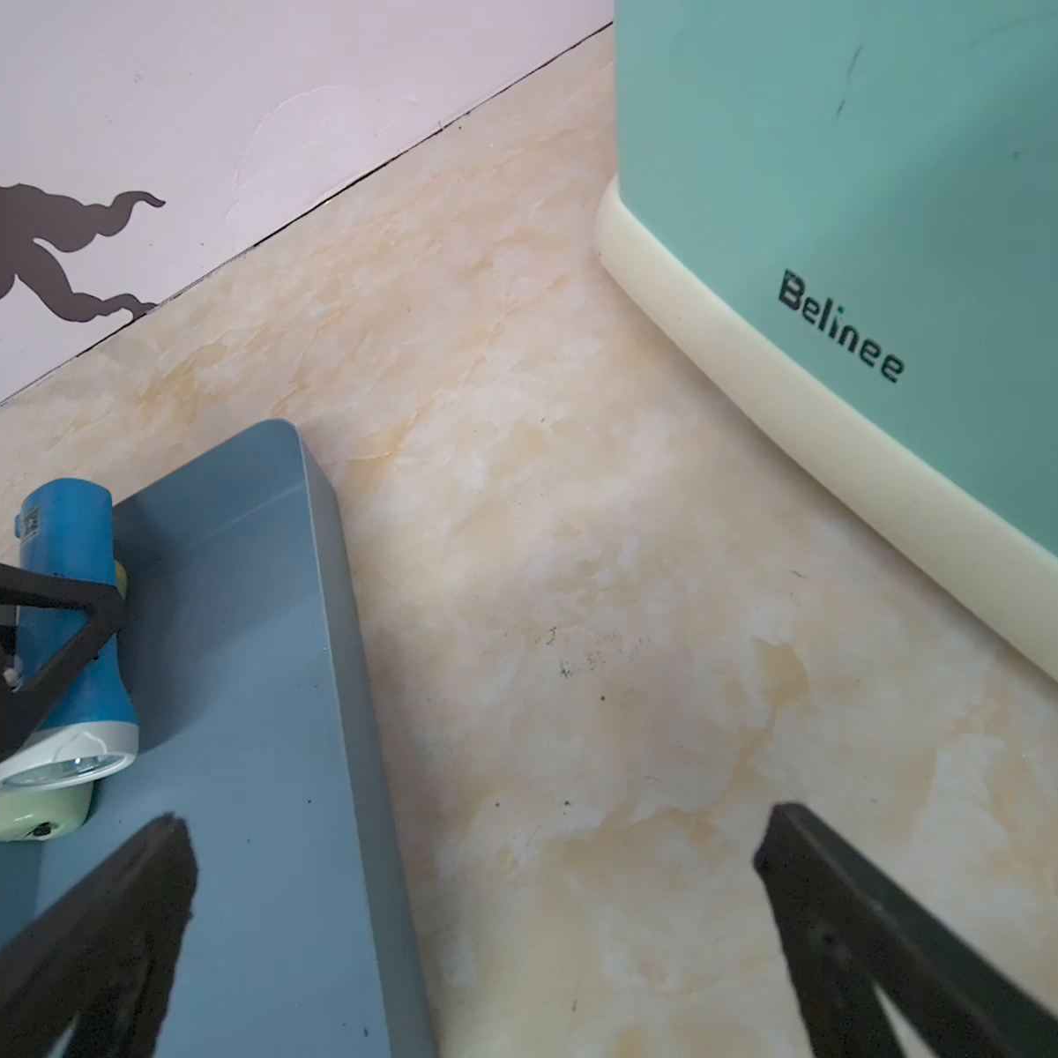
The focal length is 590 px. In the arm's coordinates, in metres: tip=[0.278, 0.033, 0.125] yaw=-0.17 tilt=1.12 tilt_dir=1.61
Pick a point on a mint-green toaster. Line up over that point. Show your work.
Mint-green toaster: at (1027, 274)
Spot straight below the gripper: (629, 907)
Error right in the image ≈ 0.115 m
Error up in the image ≈ 0.093 m
Image right, in the arm's axes = (cos(yaw), sin(yaw)) = (cos(-0.17), sin(-0.17)) = (0.986, -0.169)
Image up, in the arm's axes = (-sin(yaw), cos(yaw)) = (0.169, 0.986)
Move = error right × image right + error up × image up = 0.115 × (0.986, -0.169) + 0.093 × (0.169, 0.986) = (0.129, 0.072) m
Goal = tip + move = (0.278, 0.033) + (0.129, 0.072) = (0.407, 0.105) m
Length of the move = √(0.129² + 0.072²) = 0.148 m
Lined up before moving (within 0.02 m)? 0.148 ≥ 0.02, so no
